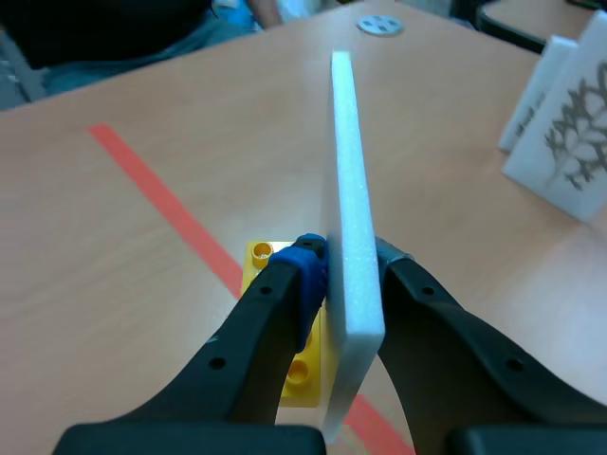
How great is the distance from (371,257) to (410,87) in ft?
1.539

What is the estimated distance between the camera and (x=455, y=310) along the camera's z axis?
8.2 centimetres

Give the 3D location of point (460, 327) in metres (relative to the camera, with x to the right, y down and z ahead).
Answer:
(0.031, 0.019, 0.075)

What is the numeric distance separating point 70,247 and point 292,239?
18.0 centimetres

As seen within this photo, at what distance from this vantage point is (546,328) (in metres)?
0.271

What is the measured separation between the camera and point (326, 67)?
0.516 meters

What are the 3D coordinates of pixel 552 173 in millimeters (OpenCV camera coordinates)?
(230, -58, 345)

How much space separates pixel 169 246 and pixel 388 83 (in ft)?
1.180

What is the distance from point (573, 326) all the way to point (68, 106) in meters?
0.544

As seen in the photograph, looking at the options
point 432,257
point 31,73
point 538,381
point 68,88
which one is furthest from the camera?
point 31,73

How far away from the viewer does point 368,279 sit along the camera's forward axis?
0.267ft

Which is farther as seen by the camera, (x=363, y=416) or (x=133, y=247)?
(x=133, y=247)

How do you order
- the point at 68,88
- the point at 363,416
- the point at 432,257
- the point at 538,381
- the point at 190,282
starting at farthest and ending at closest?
the point at 68,88, the point at 432,257, the point at 190,282, the point at 363,416, the point at 538,381

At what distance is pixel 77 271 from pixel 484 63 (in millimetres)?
583

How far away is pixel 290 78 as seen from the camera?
1.614ft

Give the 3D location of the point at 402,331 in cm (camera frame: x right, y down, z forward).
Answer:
(2.5, 2.5, 9.6)

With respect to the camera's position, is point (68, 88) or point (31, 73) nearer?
point (68, 88)

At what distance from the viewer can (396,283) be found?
98 millimetres

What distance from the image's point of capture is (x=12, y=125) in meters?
0.400

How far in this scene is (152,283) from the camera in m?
0.282

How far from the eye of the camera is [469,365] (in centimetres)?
6.9

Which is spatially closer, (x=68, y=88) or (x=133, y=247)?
(x=133, y=247)

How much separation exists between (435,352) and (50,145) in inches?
17.18
